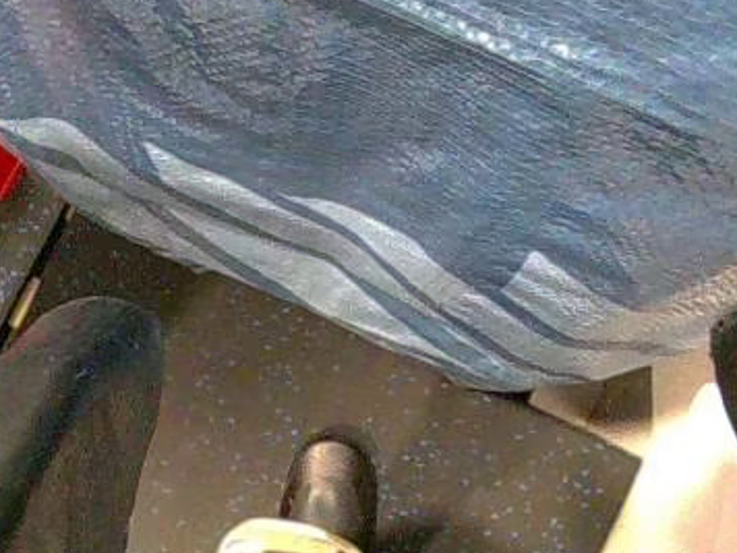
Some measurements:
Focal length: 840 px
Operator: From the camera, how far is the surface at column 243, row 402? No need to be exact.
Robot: Approx. 64 centimetres.
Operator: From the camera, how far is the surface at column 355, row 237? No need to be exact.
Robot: Approx. 28 centimetres.
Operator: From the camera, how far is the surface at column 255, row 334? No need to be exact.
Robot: Approx. 64 centimetres.
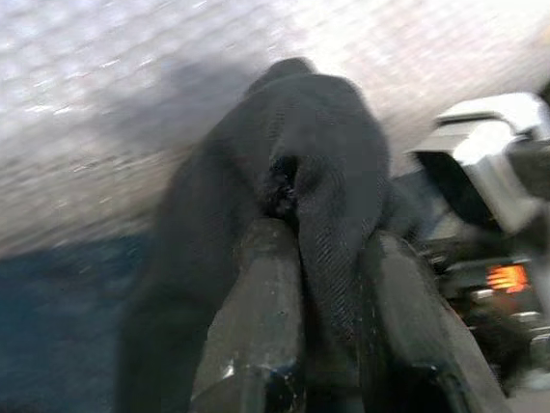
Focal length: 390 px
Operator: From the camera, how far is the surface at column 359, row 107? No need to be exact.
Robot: Approx. 10 centimetres.
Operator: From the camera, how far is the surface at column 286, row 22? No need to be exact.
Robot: Approx. 16 centimetres.
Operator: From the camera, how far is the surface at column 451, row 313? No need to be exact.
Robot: Approx. 7 centimetres.
